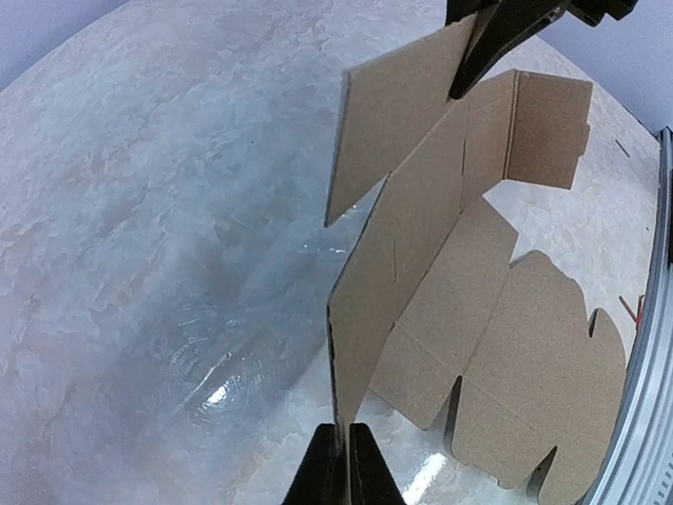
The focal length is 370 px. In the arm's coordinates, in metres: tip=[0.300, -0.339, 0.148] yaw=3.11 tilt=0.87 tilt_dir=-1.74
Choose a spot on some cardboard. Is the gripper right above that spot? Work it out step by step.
Cardboard: pixel (431, 307)
Spot straight below the gripper: (307, 419)
Gap right in the image ≈ 0.081 m
Gap up in the image ≈ 0.071 m
Image right, in the arm's axes = (cos(yaw), sin(yaw)) = (cos(3.11), sin(3.11)) = (-1.000, 0.032)
Image up, in the arm's axes = (-sin(yaw), cos(yaw)) = (-0.032, -1.000)
Move = gap right · image right + gap up · image up = 0.081 · (-1.000, 0.032) + 0.071 · (-0.032, -1.000) = (-0.083, -0.068) m
Target = tip + move = (0.300, -0.339) + (-0.083, -0.068) = (0.217, -0.407) m
Length of the move = √((-0.083)² + (-0.068)²) = 0.107 m
Lined up (within 0.02 m)? 0.107 ≥ 0.02, so no
